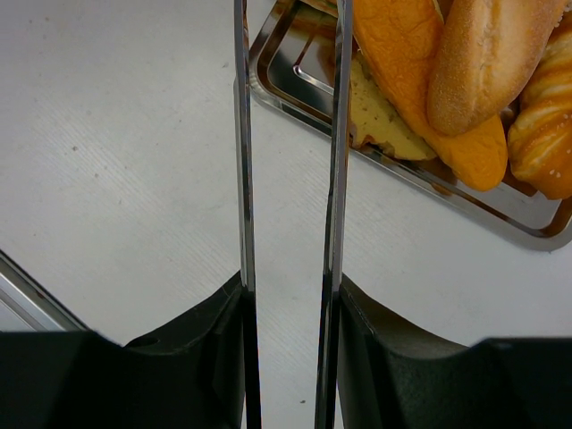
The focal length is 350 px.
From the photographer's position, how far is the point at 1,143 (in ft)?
1.044

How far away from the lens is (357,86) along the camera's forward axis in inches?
11.67

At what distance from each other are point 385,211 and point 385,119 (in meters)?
0.084

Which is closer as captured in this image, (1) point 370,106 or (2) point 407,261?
(1) point 370,106

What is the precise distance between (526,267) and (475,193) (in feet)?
0.286

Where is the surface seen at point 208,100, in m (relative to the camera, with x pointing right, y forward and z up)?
(-0.078, 0.325, 0.111)

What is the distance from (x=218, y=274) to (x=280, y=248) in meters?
0.062

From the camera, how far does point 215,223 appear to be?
32.4 centimetres

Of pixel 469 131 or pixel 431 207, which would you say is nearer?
pixel 469 131

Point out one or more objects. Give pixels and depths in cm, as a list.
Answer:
- bread (483,63): 22.3 cm
- pale yellow wedge (384,112): 29.8 cm

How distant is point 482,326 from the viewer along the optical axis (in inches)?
13.03

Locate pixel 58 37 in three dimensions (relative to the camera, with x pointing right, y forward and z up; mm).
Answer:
(-217, 321, 169)

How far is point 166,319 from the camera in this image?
1.057 feet

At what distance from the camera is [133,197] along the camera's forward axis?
1.057 ft

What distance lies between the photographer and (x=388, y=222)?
12.96 inches

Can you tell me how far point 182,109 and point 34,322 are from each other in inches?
9.29

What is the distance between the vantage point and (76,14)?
32.1 cm
